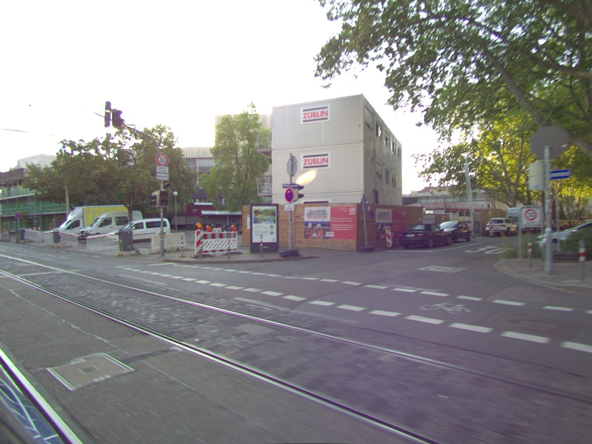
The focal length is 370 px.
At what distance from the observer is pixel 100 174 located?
29867 mm

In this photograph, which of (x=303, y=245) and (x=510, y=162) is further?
(x=510, y=162)

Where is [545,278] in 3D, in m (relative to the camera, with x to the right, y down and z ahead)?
(6.28, 1.39, 8.99)

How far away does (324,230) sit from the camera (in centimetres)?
2048

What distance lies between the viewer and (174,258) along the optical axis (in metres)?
17.9

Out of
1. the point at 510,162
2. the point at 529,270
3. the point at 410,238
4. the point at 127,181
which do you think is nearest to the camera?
the point at 529,270

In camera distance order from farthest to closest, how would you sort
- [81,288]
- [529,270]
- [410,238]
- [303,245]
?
[303,245] → [410,238] → [529,270] → [81,288]

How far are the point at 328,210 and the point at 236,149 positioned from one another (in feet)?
90.1

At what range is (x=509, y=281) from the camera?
28.8 ft

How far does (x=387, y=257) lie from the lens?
1539 cm

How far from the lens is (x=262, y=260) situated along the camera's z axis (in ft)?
49.3

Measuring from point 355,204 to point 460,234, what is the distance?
971cm

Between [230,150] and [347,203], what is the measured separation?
28.2 metres

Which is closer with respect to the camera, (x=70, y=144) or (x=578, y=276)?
(x=578, y=276)

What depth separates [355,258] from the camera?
50.3 ft

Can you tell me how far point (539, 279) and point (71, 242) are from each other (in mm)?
28150

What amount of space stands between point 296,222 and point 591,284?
15.2m

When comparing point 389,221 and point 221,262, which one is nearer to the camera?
point 221,262

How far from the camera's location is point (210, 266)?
13931mm

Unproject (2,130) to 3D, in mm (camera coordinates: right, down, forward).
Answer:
(-20253, -6179, 26584)

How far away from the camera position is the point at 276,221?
17.9m

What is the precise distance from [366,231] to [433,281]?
32.4 feet

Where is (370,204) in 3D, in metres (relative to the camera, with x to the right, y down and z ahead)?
(4.10, -0.91, 19.96)
